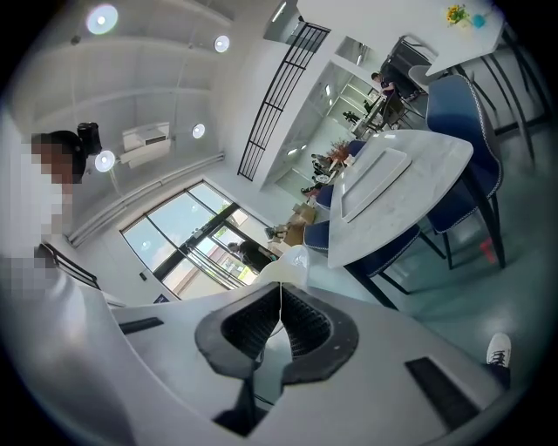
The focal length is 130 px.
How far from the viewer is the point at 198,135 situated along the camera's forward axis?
11.744 feet

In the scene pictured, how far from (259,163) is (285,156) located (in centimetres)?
121.7

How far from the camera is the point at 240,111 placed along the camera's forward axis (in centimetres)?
373.6

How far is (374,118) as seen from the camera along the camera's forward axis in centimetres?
201.7

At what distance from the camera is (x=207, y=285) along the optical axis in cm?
284.4

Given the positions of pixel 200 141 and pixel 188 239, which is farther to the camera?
pixel 200 141

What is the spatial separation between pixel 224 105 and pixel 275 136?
2248mm

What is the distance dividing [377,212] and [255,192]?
5009mm

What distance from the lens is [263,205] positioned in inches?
193.84

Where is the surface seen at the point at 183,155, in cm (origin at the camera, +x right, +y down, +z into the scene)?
(-381.0, -247.6, 420.4)

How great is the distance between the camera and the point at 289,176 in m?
6.61

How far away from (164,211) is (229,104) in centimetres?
422.9

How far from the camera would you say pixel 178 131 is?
3.34 m

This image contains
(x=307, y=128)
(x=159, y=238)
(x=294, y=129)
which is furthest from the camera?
(x=307, y=128)

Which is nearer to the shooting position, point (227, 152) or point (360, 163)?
point (360, 163)

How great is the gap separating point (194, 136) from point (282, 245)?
4582mm

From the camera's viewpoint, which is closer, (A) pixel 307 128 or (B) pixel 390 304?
(B) pixel 390 304

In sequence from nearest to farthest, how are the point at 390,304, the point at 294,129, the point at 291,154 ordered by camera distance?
the point at 390,304 → the point at 294,129 → the point at 291,154

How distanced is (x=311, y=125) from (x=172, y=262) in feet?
22.32

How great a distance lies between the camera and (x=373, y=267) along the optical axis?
562 millimetres

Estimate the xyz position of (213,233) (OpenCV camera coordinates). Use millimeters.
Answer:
(-2027, 478, 3709)

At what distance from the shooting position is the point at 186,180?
400.5 centimetres

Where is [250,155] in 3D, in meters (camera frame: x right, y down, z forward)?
(-1.155, -2.460, 4.797)
